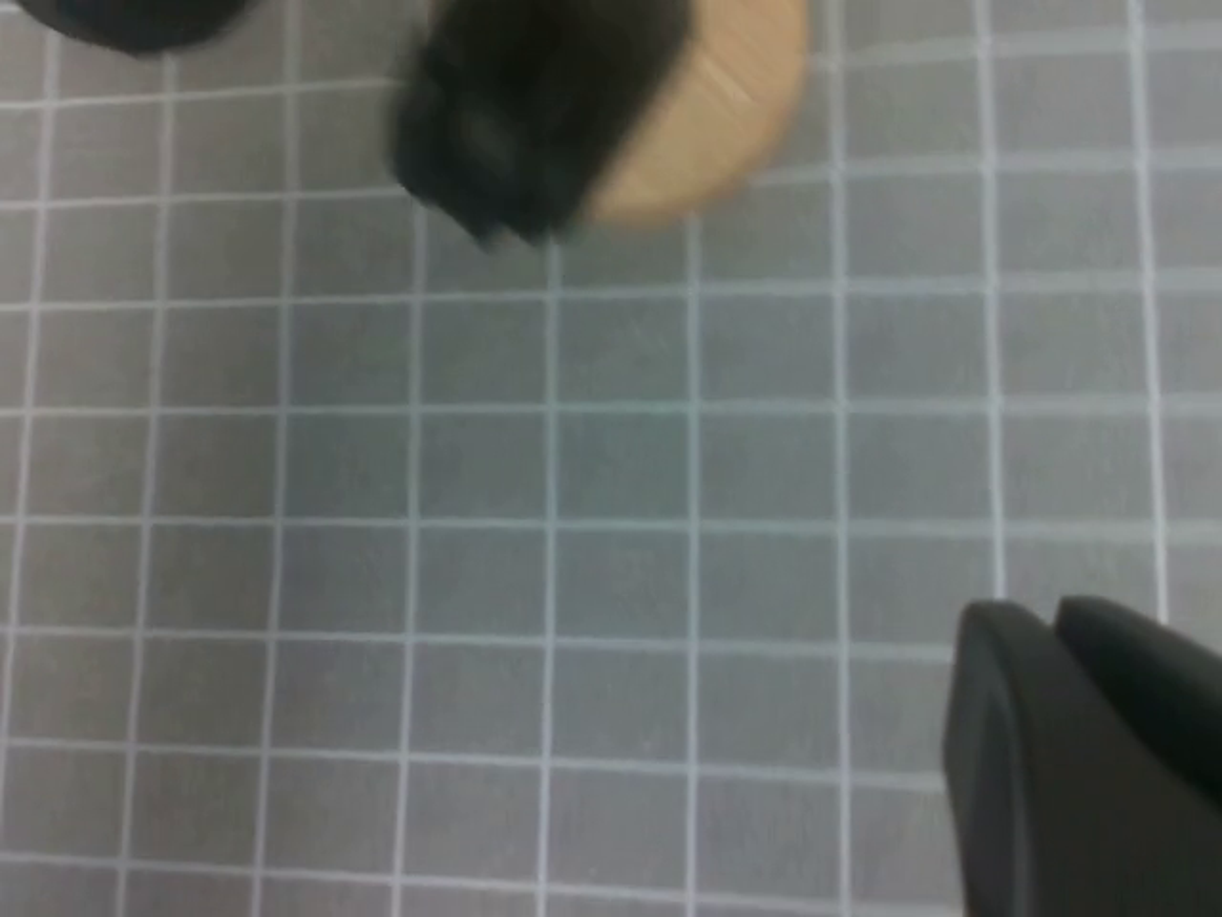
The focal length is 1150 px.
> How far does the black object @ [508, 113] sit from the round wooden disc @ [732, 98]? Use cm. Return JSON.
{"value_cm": 17.3}
